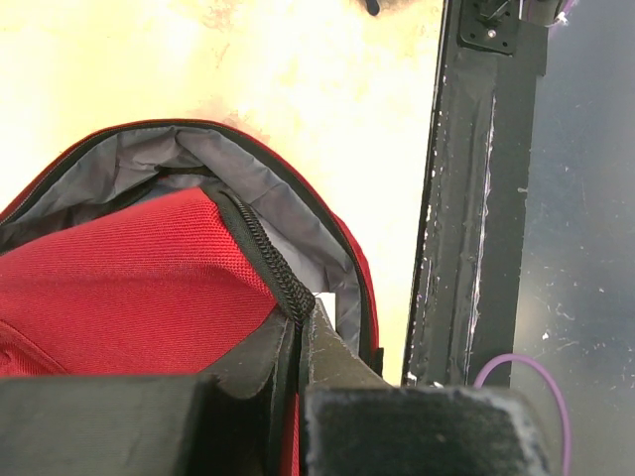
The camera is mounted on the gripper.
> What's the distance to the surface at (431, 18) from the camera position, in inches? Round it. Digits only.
18
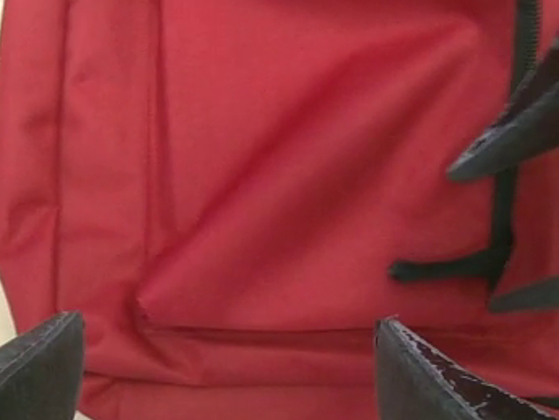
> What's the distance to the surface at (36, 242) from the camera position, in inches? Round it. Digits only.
11
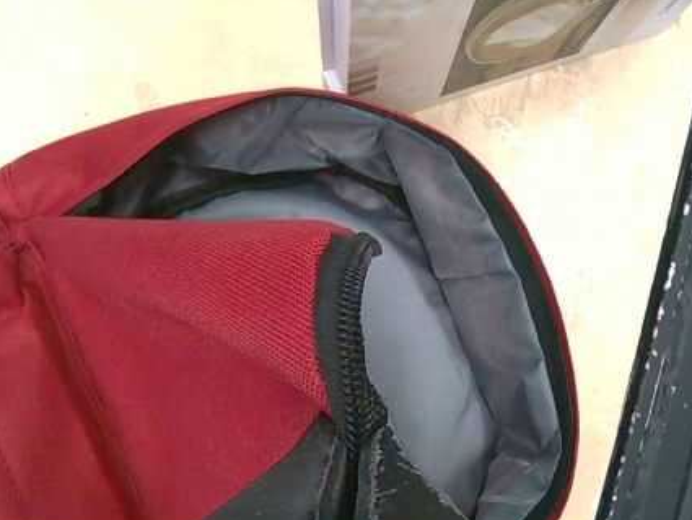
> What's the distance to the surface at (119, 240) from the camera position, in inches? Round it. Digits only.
8
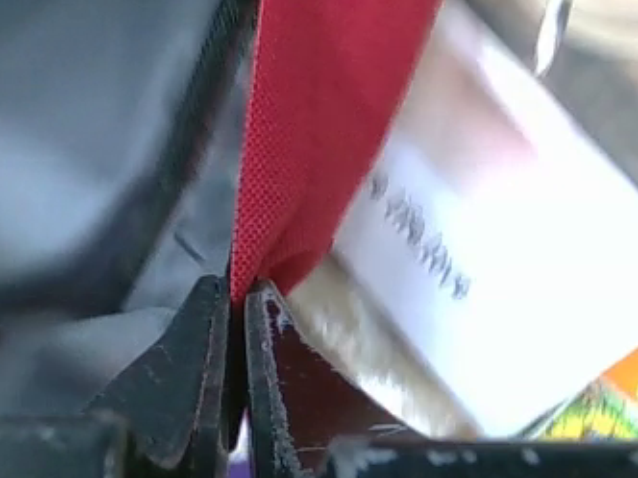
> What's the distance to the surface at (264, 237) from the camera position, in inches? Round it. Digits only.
5
